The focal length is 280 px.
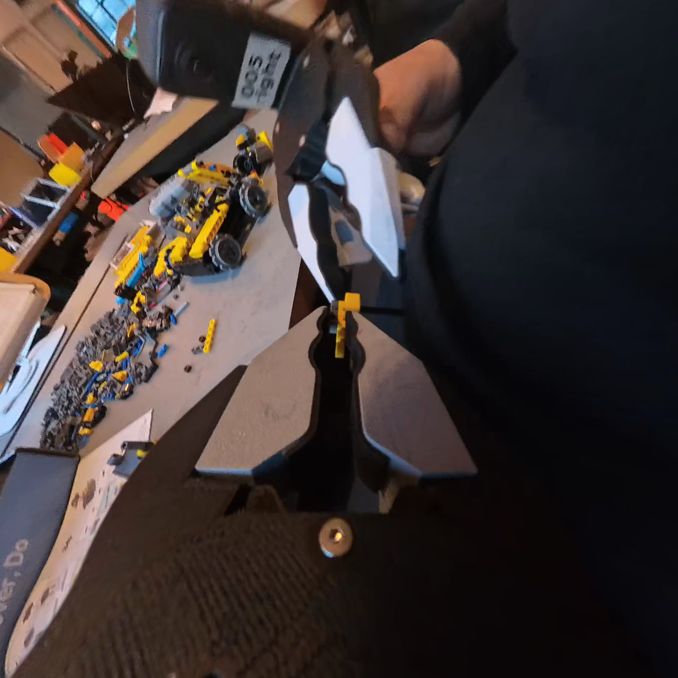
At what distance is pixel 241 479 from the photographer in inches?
2.48

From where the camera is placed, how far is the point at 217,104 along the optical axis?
590mm

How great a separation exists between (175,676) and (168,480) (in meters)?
0.033

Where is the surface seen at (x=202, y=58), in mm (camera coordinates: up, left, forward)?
(150, 73, 152)

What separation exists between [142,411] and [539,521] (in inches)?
14.39

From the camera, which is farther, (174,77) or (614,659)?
(174,77)

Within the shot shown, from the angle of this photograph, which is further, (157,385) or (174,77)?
(157,385)

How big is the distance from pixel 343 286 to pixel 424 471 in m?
0.132

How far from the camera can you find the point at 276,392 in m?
0.085

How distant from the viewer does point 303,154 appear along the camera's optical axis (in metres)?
0.185

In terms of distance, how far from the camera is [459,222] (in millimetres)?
123

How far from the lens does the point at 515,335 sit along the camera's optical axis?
0.332 feet

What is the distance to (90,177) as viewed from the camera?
1.695m

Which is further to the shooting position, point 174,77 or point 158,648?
point 174,77

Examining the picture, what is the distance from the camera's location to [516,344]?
3.98 inches

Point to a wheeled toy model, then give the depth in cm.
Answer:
[216,227], 33.9 cm

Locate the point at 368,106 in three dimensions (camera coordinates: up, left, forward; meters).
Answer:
(0.113, -0.014, 0.138)

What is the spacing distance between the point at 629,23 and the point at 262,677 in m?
0.152
